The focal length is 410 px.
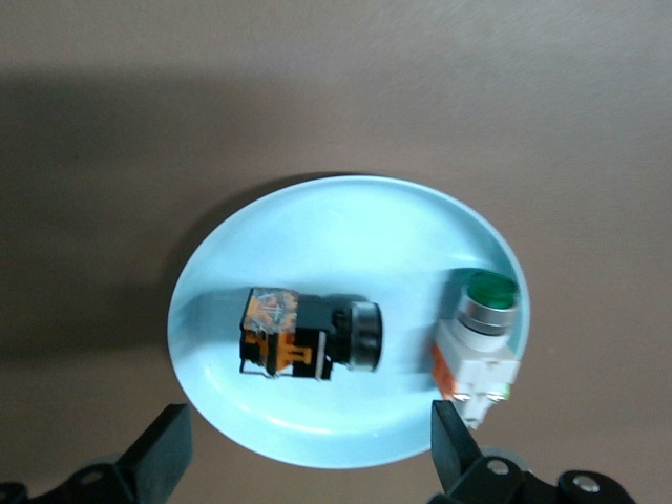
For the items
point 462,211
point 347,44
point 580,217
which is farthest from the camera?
point 580,217

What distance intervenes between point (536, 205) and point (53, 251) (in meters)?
0.239

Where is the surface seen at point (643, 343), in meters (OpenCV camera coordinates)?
(0.187, 0.054, 0.249)

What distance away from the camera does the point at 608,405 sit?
0.890 feet

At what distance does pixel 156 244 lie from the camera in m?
0.198

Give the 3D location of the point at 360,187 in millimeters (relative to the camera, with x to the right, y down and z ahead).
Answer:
(10, -32, 187)

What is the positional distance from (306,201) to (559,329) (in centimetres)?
16.9

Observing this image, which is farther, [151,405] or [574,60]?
[151,405]

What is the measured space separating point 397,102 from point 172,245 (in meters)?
0.126

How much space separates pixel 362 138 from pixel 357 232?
45mm

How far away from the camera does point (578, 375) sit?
0.844 ft

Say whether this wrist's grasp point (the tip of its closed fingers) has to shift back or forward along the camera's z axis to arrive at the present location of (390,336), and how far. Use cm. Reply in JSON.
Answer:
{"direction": "forward", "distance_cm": 6.7}

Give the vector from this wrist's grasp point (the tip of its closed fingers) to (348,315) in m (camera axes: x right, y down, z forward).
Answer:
(0.015, -0.034, 0.034)

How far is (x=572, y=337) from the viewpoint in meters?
0.243

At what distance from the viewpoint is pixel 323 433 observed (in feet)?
0.844

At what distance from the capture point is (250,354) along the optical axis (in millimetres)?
190

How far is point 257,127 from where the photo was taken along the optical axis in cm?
17.7

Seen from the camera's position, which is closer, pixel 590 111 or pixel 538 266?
pixel 590 111

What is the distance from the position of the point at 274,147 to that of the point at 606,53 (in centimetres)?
14.9

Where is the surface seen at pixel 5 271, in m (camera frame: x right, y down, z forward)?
(-0.165, 0.007, 0.199)

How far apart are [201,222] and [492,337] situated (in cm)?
15.2

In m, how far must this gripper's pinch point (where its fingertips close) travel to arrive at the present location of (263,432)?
0.100

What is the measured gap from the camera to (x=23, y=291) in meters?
0.204

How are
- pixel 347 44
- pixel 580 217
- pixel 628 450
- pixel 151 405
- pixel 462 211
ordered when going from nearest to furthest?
1. pixel 347 44
2. pixel 462 211
3. pixel 580 217
4. pixel 151 405
5. pixel 628 450

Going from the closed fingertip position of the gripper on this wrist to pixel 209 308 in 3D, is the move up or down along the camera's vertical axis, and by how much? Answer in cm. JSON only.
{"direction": "up", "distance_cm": 3.5}

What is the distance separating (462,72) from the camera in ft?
0.567

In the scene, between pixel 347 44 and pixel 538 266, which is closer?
pixel 347 44
